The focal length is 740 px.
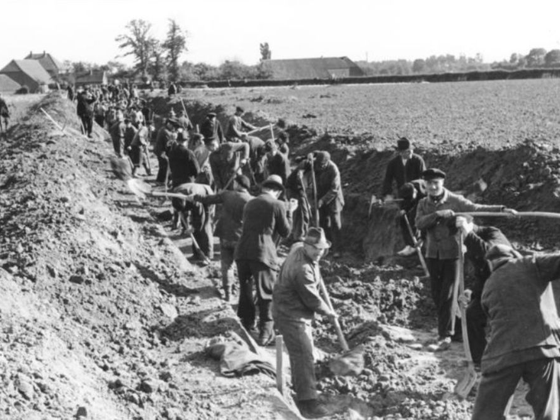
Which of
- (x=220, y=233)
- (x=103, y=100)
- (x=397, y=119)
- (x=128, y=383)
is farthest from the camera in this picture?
(x=103, y=100)

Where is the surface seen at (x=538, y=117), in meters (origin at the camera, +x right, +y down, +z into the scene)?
(8.11, -2.90, 23.23)

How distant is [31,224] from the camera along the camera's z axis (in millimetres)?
10632

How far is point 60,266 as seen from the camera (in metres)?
9.42

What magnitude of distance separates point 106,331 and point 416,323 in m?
4.37

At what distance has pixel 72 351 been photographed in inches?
286

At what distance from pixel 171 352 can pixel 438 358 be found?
3.26m

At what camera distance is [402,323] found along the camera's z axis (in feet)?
34.1

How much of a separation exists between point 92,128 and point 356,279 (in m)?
18.6

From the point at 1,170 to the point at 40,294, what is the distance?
9.36 meters

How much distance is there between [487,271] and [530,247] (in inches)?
168

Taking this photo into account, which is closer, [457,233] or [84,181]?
[457,233]

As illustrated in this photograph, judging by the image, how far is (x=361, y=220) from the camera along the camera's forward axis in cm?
1480

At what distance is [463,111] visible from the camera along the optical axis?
91.3 ft

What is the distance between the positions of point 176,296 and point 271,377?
2699 mm

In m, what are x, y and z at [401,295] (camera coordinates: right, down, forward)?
(1.80, 1.27, 10.95)

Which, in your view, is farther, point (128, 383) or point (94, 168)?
point (94, 168)

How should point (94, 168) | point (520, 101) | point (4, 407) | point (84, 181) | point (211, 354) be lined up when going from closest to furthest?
point (4, 407)
point (211, 354)
point (84, 181)
point (94, 168)
point (520, 101)

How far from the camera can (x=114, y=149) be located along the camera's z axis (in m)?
21.1

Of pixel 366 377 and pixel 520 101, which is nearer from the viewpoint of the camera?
pixel 366 377

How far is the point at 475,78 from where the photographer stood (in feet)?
209

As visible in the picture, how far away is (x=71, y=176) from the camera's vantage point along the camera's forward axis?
1531cm

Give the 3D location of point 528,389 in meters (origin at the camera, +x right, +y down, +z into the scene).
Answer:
(2.76, 2.00, 8.26)
